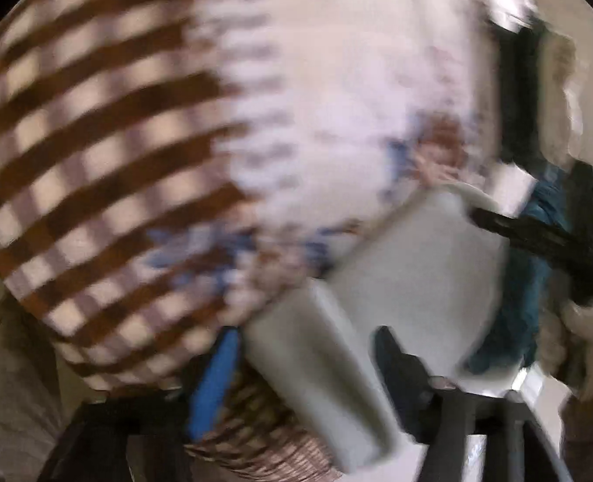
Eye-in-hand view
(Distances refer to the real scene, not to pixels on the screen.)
Work out how far the spot at pixel x=140, y=216 is from the spot at pixel x=265, y=177.
Between the spot at pixel x=140, y=216 and the spot at pixel x=265, y=177, the distance is 7.4 centimeters.
Given the spot at pixel x=423, y=84 and the spot at pixel x=268, y=106, return the one closer to the camera.
Of the spot at pixel x=423, y=84 and the spot at pixel x=268, y=106, the one in front from the camera's view is the spot at pixel x=268, y=106.
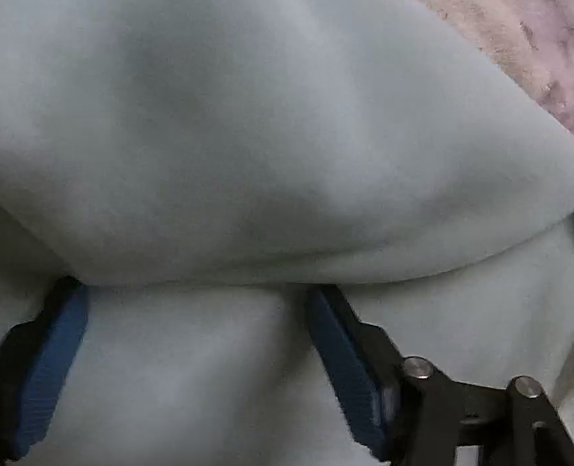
Work out how far the spot at pixel x=264, y=186 is from the spot at pixel x=81, y=133.
Between the spot at pixel x=264, y=186 and the spot at pixel x=81, y=133, the distance is 3.9 centimeters.
Given the spot at pixel x=264, y=186 and the spot at pixel x=147, y=358, return the one closer to the camera.
Of the spot at pixel x=264, y=186 and the spot at pixel x=147, y=358, the one in front from the camera's view is the spot at pixel x=264, y=186.
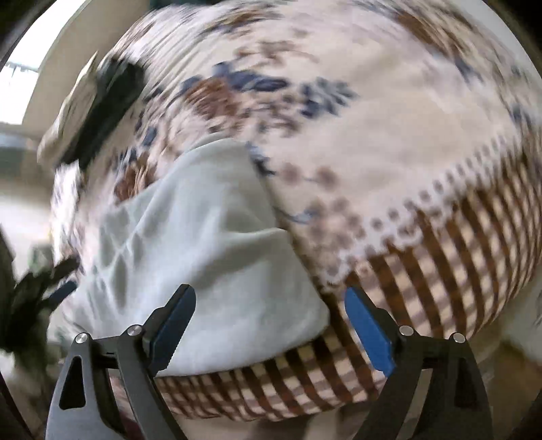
Work out how far the spot at pixel x=364, y=192 is from the spot at pixel x=123, y=223.
Between the spot at pixel x=364, y=192 and the spot at pixel x=123, y=223, the distance is 34.3 centimeters.
Given the spot at pixel x=118, y=179 and the spot at pixel x=249, y=225, return the one closer to the camera.
Of the spot at pixel x=118, y=179 and the spot at pixel x=249, y=225, the one in front from the camera's view is the spot at pixel x=249, y=225.
